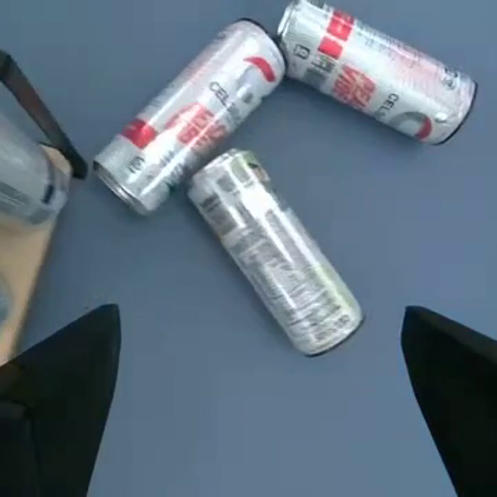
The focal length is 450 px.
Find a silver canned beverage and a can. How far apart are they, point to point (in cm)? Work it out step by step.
Silver canned beverage: pixel (351, 61), depth ≈ 32.3 cm
Can: pixel (163, 145), depth ≈ 30.2 cm
Difference across the image ≈ 14.9 cm
Depth difference = 32.3 − 30.2 = 2.1 cm
Straight-line distance = √(difference across the image² + depth difference²) = √(14.9² + 2.1²) = 15.0 cm
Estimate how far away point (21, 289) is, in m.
0.301
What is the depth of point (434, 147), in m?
0.385
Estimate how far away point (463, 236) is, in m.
0.382
